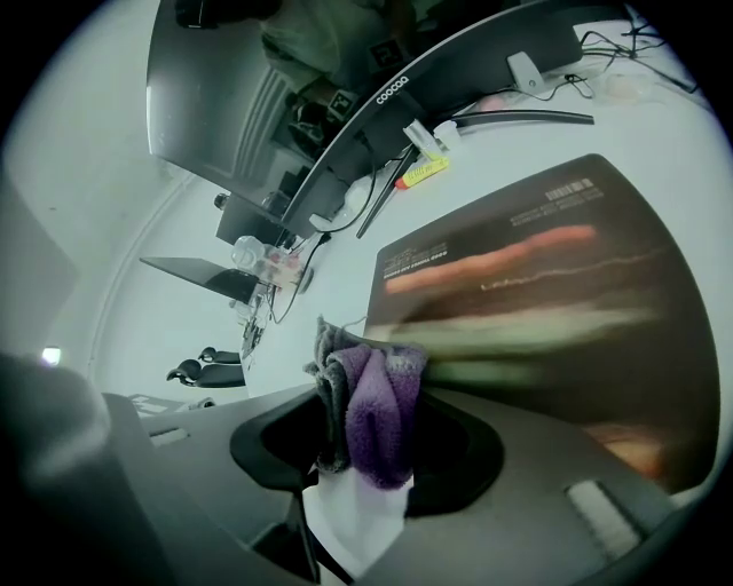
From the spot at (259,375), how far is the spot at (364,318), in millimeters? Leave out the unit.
516
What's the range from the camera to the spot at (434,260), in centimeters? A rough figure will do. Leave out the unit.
14
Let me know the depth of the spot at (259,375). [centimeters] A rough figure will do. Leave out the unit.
48
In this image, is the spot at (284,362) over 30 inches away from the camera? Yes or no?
No
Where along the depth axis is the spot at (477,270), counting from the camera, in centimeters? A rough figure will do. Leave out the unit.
11
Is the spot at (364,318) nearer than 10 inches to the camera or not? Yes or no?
Yes
